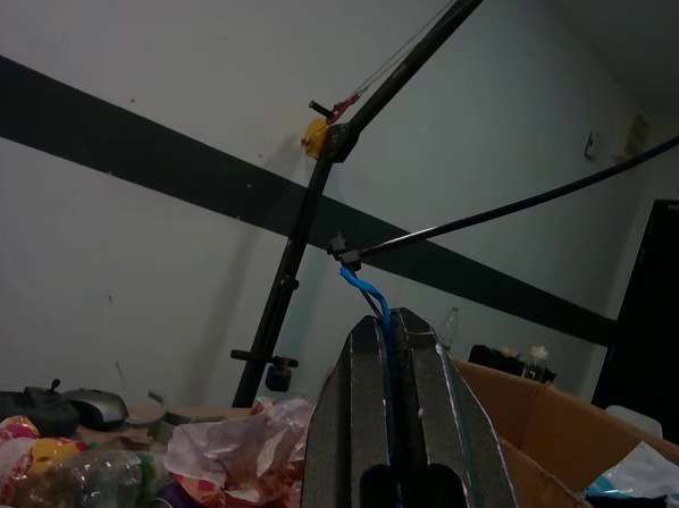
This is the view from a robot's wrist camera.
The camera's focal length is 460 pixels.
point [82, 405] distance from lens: 53.0 centimetres.
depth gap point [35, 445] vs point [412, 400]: 29.1 centimetres.
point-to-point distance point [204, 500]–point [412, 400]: 33.4 centimetres.
